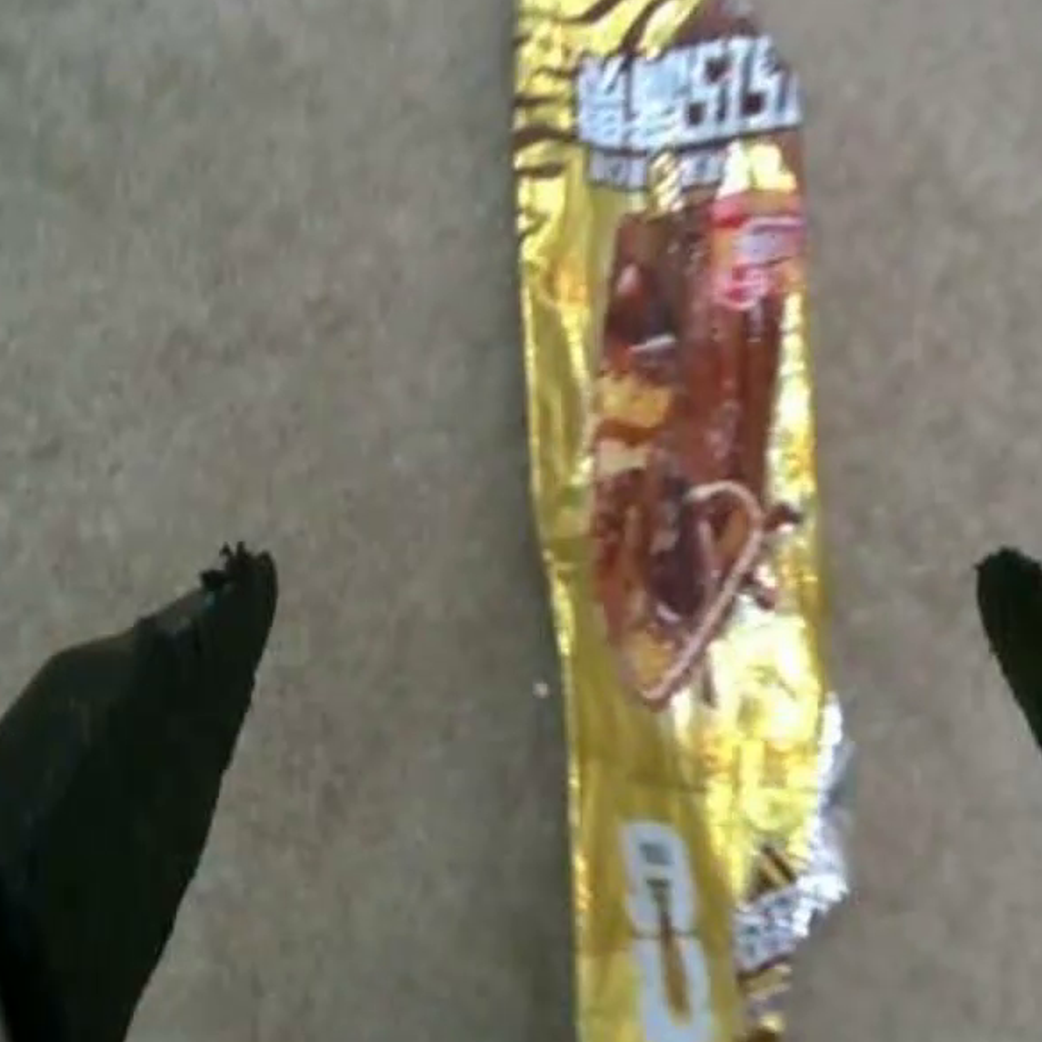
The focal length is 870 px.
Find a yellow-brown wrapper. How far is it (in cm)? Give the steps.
Pixel: (679, 480)
Edge pixels: (543, 553), (818, 534)
Apparent size = sqrt((818 - 543)**2 + (553 - 534)**2) = 276 px
Actual size ~ 6.4 cm
Depth = focal length * actual size / apparent size = 870 * 6.4 / 276 = 20.2 cm
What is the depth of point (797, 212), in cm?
21.4
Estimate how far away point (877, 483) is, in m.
0.217
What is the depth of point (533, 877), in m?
0.182
